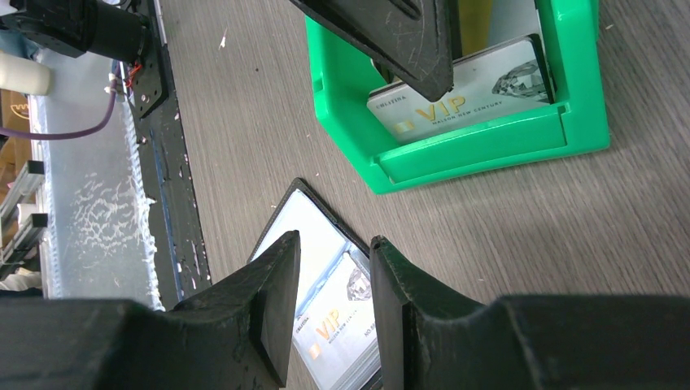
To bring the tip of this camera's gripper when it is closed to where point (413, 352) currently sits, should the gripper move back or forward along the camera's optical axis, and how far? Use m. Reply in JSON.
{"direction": "back", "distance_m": 0.089}

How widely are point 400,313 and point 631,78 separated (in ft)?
0.59

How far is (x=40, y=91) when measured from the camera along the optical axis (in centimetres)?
70.9

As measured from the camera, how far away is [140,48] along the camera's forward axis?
449 millimetres

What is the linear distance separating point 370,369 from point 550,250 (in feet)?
0.44

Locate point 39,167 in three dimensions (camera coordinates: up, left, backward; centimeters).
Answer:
(6.6, 62.7, -72.4)

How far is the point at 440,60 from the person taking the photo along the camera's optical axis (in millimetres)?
149

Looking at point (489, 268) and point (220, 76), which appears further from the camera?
point (220, 76)

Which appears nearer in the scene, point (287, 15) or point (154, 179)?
point (287, 15)

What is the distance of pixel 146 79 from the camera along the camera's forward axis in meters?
0.45

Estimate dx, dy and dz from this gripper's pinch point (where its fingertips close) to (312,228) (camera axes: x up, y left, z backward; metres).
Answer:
(-0.005, 0.019, -0.126)

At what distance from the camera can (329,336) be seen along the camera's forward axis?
0.828 ft

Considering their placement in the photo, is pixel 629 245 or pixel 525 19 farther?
pixel 525 19

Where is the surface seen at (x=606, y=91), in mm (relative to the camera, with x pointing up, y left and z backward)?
(54, -133, -174)

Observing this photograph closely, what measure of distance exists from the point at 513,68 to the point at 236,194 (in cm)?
26.8

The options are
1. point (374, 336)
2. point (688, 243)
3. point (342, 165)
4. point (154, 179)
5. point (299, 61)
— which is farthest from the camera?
point (154, 179)

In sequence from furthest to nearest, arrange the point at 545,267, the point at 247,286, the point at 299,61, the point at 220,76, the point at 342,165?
the point at 220,76, the point at 299,61, the point at 342,165, the point at 545,267, the point at 247,286

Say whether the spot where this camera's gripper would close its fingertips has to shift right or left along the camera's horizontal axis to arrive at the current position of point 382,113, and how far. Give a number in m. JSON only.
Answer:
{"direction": "right", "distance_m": 0.026}

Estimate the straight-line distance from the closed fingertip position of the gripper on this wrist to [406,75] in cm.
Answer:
8.0

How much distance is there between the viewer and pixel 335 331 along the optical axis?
25.0 cm

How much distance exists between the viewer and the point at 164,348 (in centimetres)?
4.1

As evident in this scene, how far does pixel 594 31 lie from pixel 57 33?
1.574ft

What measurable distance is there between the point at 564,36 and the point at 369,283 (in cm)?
17.1

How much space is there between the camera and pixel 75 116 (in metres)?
0.63

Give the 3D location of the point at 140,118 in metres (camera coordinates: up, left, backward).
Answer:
(0.108, 0.265, -0.463)

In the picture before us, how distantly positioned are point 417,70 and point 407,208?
0.348 feet

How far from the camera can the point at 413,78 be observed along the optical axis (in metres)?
0.16
